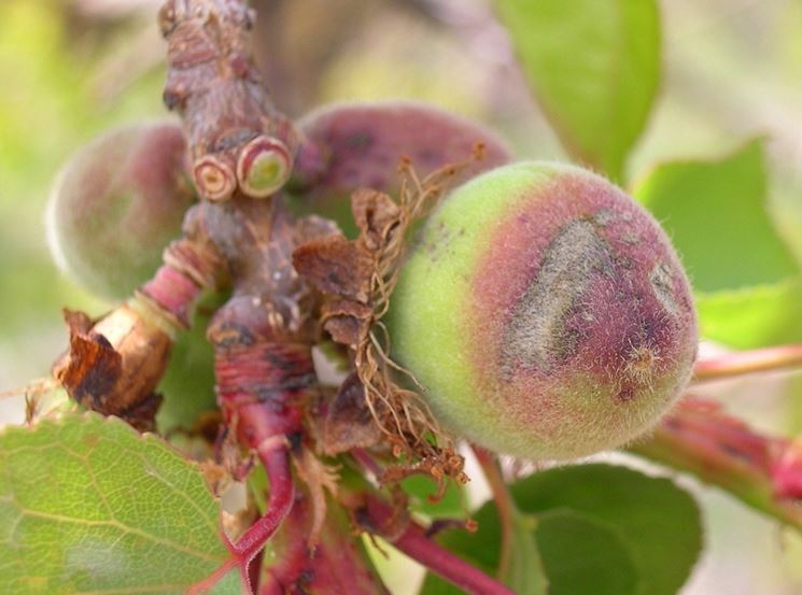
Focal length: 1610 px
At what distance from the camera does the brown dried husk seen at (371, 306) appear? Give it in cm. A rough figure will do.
11 cm.
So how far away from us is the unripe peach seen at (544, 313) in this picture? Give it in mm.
101 mm.
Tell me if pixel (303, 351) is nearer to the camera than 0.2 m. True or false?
True.
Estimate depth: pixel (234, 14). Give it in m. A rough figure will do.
0.12 m.
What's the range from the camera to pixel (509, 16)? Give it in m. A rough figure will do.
0.15 m.
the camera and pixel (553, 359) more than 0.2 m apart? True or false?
False.
